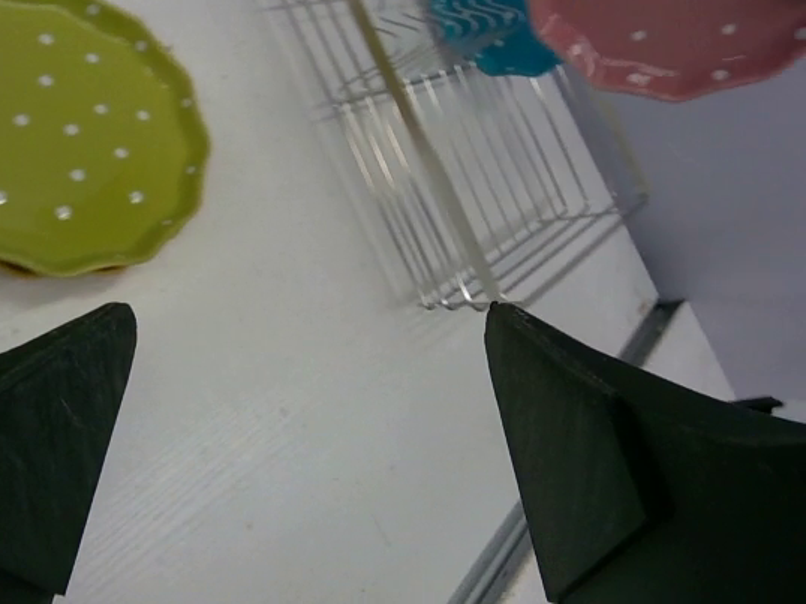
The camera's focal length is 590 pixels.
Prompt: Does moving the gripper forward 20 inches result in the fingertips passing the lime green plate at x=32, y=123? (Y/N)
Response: Y.

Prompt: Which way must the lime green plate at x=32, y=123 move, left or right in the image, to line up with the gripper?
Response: Right.

